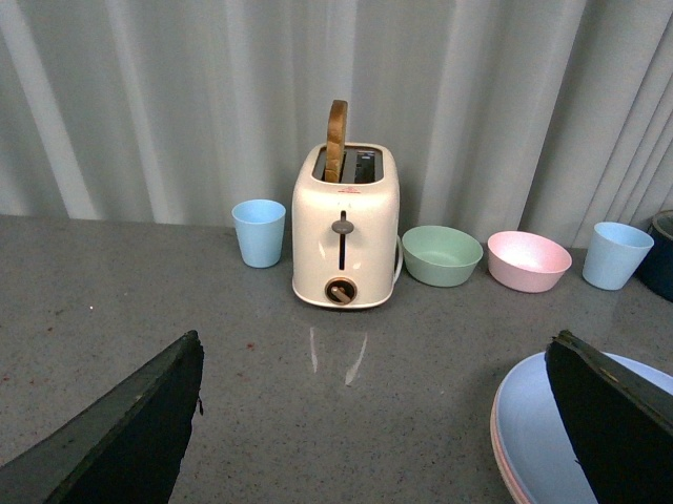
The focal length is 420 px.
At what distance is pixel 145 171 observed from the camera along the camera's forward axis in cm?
69.9

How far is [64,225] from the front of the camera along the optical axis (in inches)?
29.41

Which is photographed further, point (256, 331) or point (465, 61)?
point (465, 61)

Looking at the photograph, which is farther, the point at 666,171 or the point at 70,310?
the point at 666,171

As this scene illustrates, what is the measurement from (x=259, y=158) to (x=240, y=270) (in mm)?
185

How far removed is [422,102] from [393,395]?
1.405 feet

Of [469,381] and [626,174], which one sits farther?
[626,174]

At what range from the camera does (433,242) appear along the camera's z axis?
69.1 cm

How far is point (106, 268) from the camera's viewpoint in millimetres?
631

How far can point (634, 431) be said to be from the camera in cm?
7.5

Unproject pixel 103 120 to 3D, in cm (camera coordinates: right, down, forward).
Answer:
(-38.5, -22.9, 68.9)

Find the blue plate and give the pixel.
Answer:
(536, 431)

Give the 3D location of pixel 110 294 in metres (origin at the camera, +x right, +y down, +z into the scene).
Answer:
(-0.310, 0.050, 0.575)

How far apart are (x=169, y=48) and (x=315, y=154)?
0.899 ft

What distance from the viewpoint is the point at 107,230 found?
2.415 ft

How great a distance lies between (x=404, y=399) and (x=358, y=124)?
42.2 cm

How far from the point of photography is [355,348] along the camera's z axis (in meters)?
0.500

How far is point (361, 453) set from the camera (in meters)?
0.382
